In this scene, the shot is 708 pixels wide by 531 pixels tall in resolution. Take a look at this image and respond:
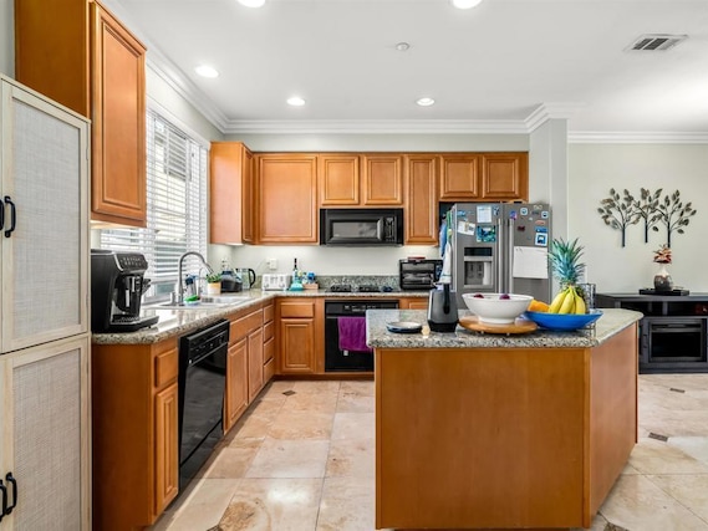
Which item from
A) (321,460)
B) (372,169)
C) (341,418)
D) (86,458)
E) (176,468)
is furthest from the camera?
(372,169)

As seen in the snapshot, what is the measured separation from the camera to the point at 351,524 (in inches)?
75.9

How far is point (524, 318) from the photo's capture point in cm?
203

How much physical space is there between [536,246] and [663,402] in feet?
5.50

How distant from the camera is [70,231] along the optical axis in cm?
160

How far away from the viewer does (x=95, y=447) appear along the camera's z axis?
181cm

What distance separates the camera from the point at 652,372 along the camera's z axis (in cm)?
435

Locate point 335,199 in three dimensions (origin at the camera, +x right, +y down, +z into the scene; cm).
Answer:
(-19, -70, 450)

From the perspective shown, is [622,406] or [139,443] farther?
[622,406]

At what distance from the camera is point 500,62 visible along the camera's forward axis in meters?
3.11

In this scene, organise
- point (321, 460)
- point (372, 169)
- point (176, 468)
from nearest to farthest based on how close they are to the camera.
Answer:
point (176, 468), point (321, 460), point (372, 169)

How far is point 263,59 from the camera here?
309 cm

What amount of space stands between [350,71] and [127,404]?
2720 millimetres

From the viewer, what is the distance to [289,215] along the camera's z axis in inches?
178

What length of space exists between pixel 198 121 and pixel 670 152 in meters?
5.25

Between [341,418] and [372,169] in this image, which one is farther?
[372,169]

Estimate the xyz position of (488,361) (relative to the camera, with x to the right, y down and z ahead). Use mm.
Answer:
(560, 398, 1735)

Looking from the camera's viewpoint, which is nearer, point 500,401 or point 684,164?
point 500,401

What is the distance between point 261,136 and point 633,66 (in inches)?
136

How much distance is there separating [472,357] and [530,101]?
3096 mm

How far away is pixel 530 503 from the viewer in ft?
5.72

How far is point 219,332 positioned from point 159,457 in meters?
0.79

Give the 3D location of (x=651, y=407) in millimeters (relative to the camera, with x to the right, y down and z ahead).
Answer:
(2439, 1162, 3385)
